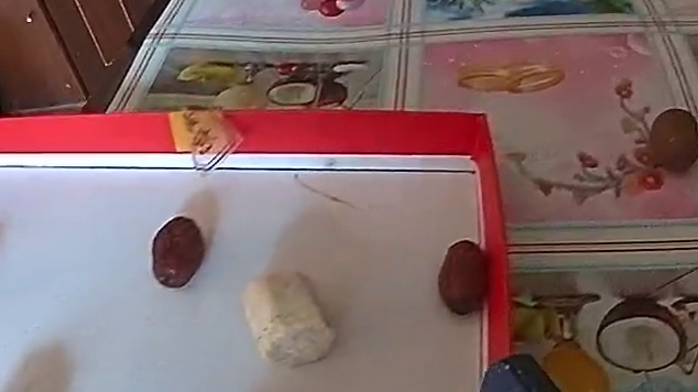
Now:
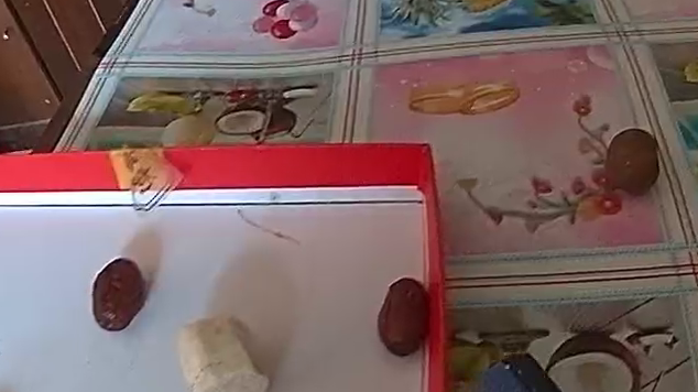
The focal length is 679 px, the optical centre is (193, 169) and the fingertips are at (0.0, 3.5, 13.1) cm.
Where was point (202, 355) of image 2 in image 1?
[271, 306]
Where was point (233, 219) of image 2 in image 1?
[290, 184]
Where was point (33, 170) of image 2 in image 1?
[86, 130]
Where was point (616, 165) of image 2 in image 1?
[660, 142]
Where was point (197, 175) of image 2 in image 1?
[257, 138]
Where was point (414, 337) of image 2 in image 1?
[473, 297]
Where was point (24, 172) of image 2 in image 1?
[77, 133]
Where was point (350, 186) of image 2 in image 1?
[407, 154]
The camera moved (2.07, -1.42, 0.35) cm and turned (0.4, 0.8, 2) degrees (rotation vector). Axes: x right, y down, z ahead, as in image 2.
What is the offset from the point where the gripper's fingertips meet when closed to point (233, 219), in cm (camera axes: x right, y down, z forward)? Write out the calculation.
Match in image 1: (290, 184)
Lens distortion: small
With the camera's turn undone = (290, 184) rotated by (-0.4, -0.8, -2) degrees = (281, 185)
Parallax in x = 281 - 233 = 48 px
Pixels from centre = 281 - 193 = 88 px
Depth = (focal length * move right - pixels from centre * move ahead) / parallax = (679 * 2.07 - 88 * 0.35) / 48 = (1405.53 - 30.8) / 48 = 1374.73 / 48 = 28.6 cm
Right of the camera = (x - centre x) * depth / focal length = (233 - 193) * 28.6 / 679 = 1.7 cm
Down from the camera = (y - centre y) * depth / focal length = (219 - 169) * 28.6 / 679 = 2.1 cm
Offset = (right, down, depth) - fingertips = (1.7, 2.1, 28.6) - (0.0, 3.5, 13.1) = (1.7, -1.4, 15.5) cm
Between the fingers? no
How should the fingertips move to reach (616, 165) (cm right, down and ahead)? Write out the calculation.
Match in image 1: (660, 142)
Lens distortion: too large to triangulate
Estimated depth: about 22.3 cm
Right of the camera: about 16.2 cm
Down from the camera: about -0.2 cm
Offset = (right, down, depth) - fingertips = (16.2, -0.2, 22.3) - (0.0, 3.5, 13.1) = (16.2, -3.7, 9.2) cm
Between the fingers? no
